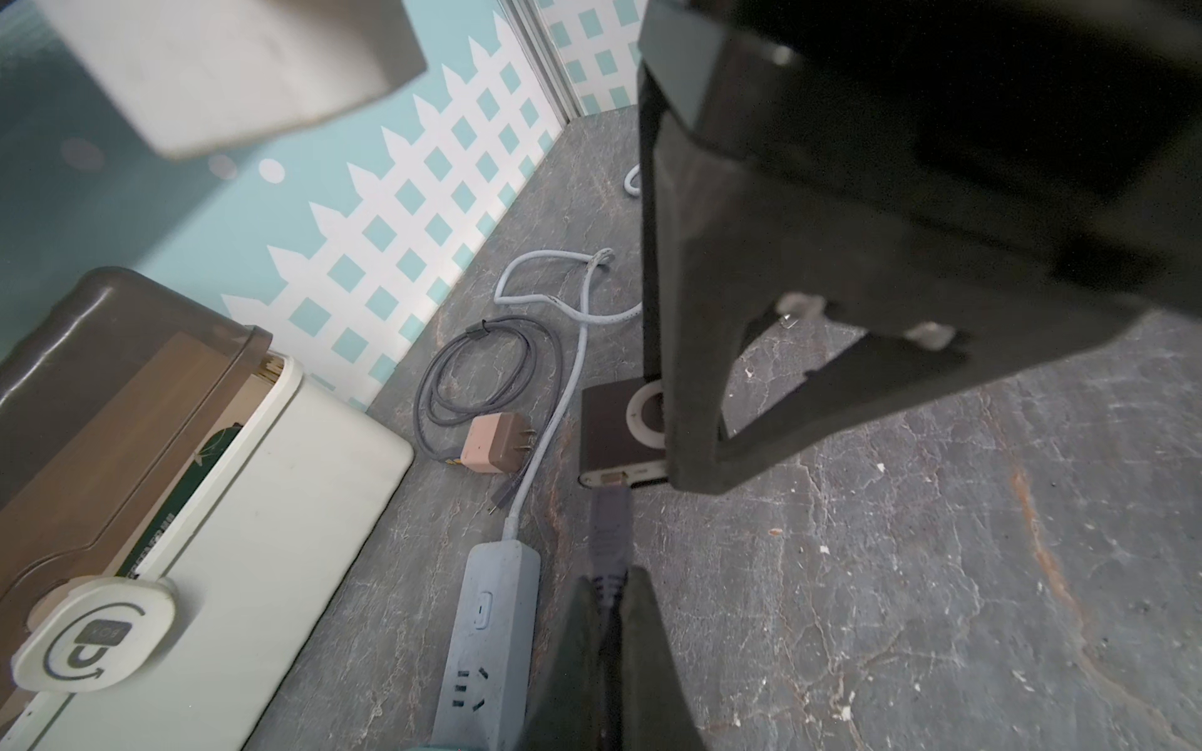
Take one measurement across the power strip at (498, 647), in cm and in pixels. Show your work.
Actual size ~ 4.9 cm
Opposite edges: (451, 638), (530, 654)
Size in the image = sqrt((530 - 451)**2 + (654 - 638)**2) = 81 px
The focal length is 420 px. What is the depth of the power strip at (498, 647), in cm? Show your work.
Distance = focal length * actual size / size in the image = 420 * 4.9 / 81 = 25.4 cm
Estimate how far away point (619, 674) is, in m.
0.072
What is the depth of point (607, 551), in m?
0.094
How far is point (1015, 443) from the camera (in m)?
0.211
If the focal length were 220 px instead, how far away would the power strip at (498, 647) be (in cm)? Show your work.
Distance = focal length * actual size / size in the image = 220 * 4.9 / 81 = 13.3 cm
